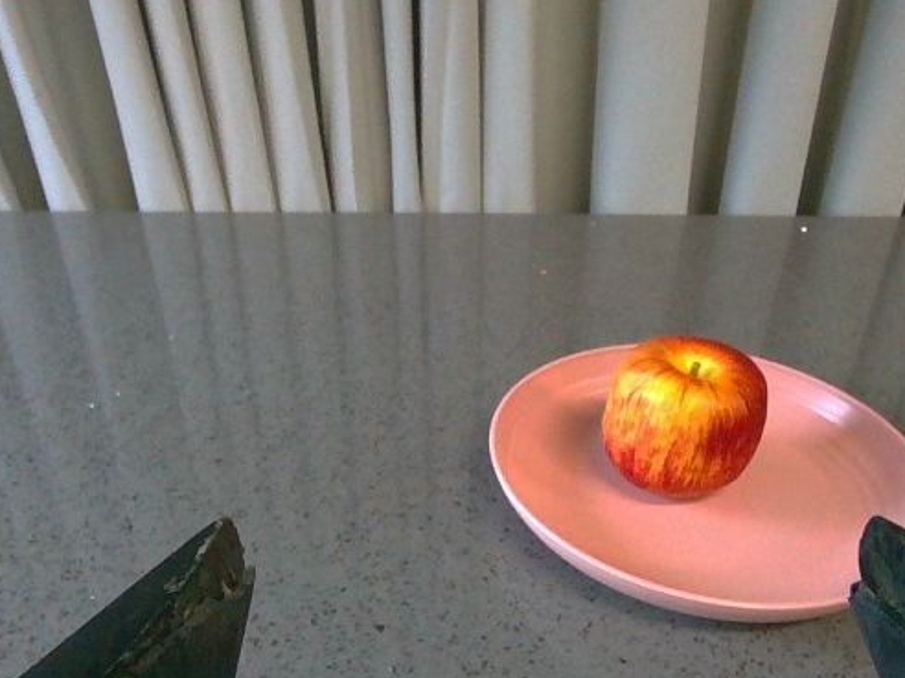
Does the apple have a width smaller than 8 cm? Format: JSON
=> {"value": true}
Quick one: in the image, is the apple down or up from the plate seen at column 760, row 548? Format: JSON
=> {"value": "up"}
